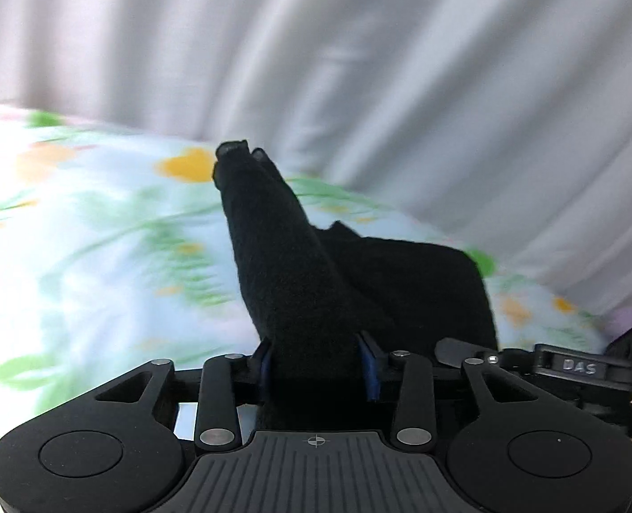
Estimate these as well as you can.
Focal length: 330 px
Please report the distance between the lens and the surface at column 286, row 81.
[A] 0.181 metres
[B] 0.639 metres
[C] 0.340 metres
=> C
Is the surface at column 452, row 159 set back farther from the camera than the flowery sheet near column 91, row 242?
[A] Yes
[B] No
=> A
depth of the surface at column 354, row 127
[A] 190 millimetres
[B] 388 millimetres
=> B
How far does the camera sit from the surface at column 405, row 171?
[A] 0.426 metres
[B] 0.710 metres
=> A
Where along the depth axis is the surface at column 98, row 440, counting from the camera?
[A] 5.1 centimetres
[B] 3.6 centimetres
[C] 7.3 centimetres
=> A
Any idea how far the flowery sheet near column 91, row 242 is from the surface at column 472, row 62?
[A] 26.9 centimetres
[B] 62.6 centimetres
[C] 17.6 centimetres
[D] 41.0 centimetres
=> D
